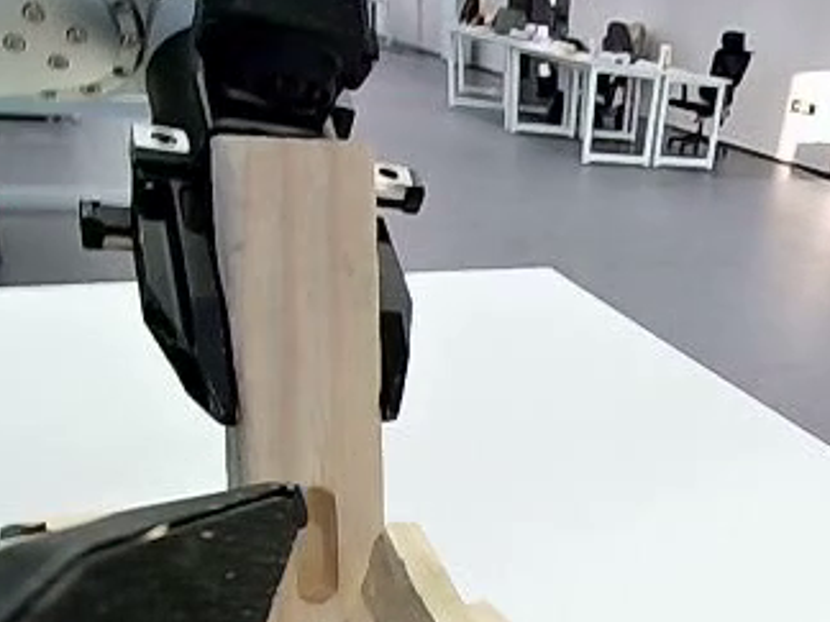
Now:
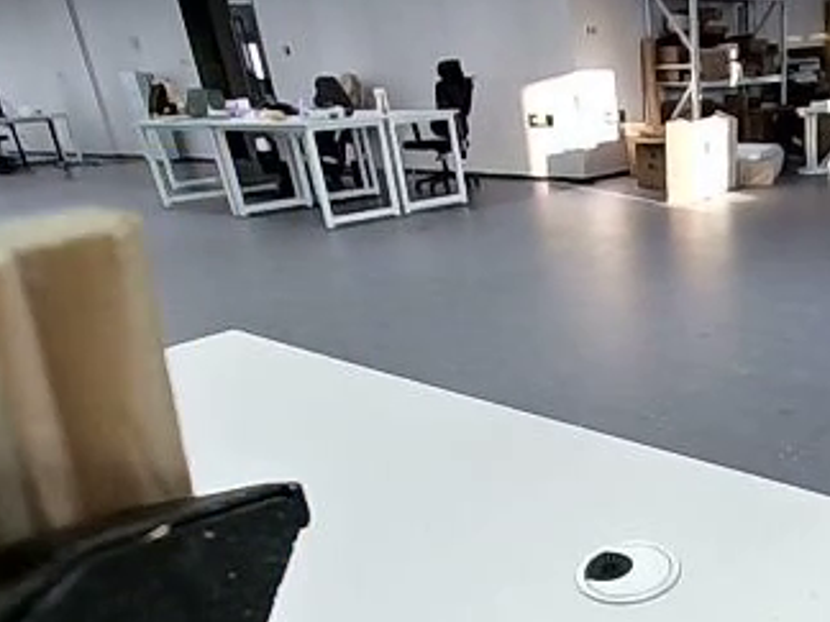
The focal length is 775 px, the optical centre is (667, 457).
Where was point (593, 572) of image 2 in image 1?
out of view
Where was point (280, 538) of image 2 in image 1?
on the gripper
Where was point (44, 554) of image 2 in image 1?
on the gripper
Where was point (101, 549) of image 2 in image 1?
on the gripper
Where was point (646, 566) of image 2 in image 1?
out of view
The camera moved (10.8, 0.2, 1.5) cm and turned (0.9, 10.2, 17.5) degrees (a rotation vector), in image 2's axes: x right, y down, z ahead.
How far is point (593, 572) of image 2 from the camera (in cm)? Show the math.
Match in image 1: out of view, so can't triangulate
Depth by eye ≈ 43.9 cm
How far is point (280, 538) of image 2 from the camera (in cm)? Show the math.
Match in image 1: it moves with the camera, so can't triangulate
Depth by eye ≈ 9.1 cm
